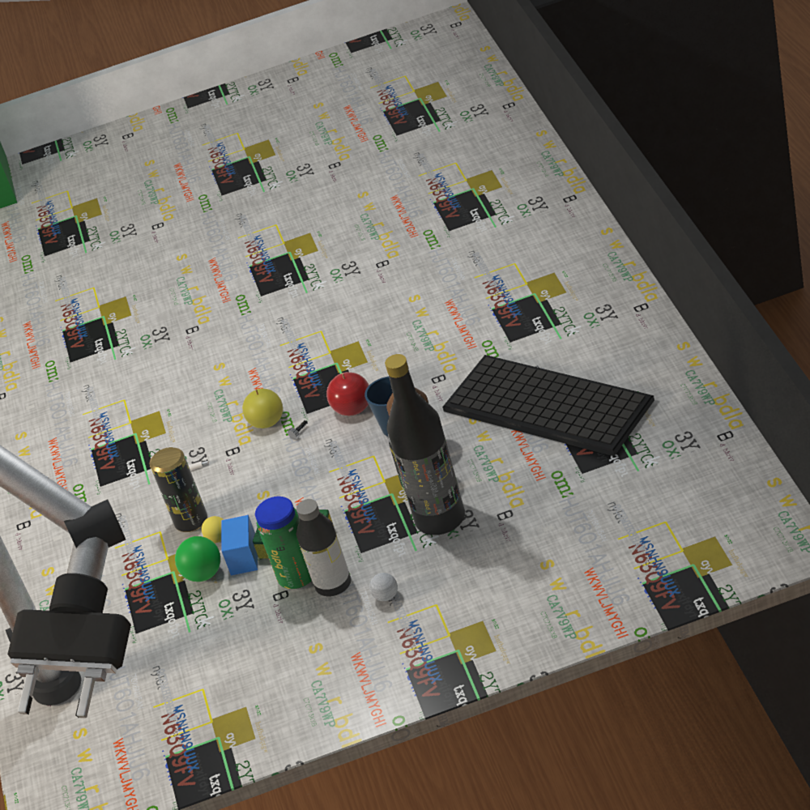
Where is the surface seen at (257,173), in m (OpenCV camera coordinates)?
(-0.274, -0.431, 3.700)

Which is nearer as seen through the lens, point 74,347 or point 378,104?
point 74,347

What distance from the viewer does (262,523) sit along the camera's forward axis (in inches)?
109.09

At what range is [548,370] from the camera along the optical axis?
10.086 feet

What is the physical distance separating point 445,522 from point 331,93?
128.1cm

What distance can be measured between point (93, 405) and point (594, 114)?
95.2cm

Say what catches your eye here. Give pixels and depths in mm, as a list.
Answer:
- bottle (422, 455): 2773 mm
- ball (383, 586): 2770 mm

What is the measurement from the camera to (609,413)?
2965 mm

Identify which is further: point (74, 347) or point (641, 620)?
point (74, 347)

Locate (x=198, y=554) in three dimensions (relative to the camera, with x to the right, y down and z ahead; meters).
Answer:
(-0.297, 0.216, 2.863)

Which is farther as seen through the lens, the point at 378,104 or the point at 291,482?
the point at 378,104

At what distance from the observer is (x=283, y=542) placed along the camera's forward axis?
2784 mm

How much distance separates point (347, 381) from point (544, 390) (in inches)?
12.11

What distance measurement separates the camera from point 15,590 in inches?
104.53

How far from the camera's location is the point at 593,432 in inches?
116.01

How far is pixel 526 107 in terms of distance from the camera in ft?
12.053

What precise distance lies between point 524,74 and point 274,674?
1434mm

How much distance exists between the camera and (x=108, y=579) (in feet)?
9.687
